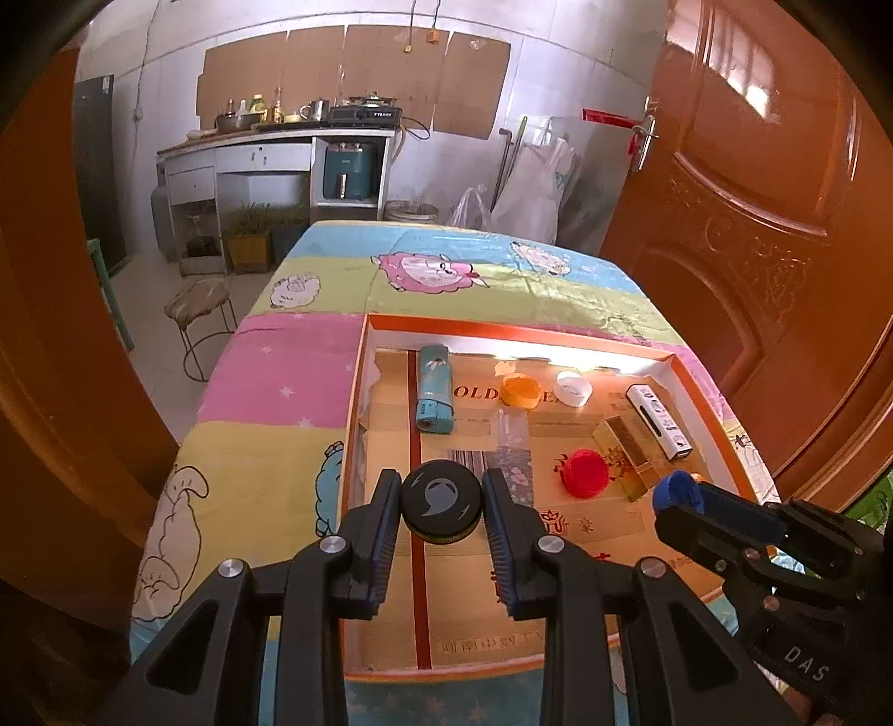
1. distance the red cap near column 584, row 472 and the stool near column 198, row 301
approx. 45.6 in
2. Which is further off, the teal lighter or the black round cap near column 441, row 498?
the teal lighter
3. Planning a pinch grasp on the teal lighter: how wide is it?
approx. 0.9 in
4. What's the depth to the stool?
approx. 34.4 in
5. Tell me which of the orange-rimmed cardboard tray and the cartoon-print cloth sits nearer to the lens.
the orange-rimmed cardboard tray
